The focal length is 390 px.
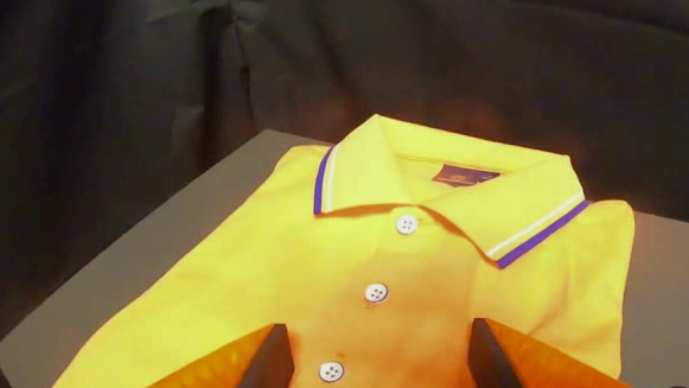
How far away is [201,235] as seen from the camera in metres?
0.233

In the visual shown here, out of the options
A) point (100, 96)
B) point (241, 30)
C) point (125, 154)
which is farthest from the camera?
point (241, 30)

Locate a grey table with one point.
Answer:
(678, 298)

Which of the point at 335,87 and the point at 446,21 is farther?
the point at 335,87

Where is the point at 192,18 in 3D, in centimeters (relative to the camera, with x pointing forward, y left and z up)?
(66.2, 31.3, 39.6)

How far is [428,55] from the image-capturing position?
69.3cm

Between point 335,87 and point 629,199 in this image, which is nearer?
point 629,199

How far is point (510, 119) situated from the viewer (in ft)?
2.249

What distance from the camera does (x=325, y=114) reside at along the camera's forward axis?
0.925m

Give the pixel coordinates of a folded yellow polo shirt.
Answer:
(370, 298)

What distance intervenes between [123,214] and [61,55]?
386 millimetres

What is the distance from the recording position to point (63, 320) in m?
0.170

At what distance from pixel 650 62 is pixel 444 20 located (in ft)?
1.254

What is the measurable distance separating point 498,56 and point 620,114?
0.255 m

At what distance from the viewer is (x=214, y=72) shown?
0.777 meters

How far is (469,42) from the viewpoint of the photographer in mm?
630

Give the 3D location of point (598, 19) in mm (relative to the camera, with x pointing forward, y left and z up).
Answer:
(467, -403, 324)

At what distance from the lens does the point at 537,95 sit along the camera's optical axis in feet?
2.043

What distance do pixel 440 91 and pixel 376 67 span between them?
0.151 metres
